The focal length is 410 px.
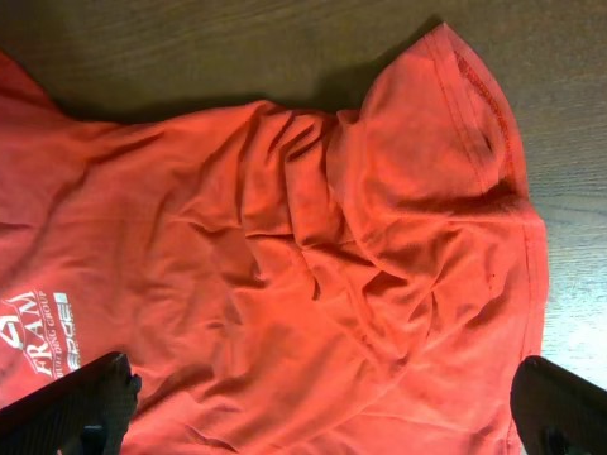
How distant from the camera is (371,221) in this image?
11.37 inches

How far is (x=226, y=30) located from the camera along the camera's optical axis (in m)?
0.299

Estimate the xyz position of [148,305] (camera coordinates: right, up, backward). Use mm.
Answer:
(-135, -68, -365)

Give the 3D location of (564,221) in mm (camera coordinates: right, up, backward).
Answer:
(188, 4, -284)

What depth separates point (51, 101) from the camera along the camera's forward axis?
346 millimetres

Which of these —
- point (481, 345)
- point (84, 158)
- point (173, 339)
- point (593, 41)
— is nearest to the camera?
point (593, 41)

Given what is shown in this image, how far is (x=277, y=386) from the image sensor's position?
358 mm

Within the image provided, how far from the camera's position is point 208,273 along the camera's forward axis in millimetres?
347

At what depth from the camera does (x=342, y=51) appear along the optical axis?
0.285 metres

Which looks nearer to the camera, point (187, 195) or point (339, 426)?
point (187, 195)

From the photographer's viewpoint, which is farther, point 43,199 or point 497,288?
point 43,199

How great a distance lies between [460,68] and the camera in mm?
262

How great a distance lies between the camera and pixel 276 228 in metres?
0.316

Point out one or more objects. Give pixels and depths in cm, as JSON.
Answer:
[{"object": "sleeve", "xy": [465, 115], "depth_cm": 26.8}]

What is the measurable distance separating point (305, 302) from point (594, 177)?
0.229 metres

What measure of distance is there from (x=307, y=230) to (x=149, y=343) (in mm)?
188

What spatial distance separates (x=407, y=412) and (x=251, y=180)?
9.11 inches

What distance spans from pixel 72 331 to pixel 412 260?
31.5 centimetres
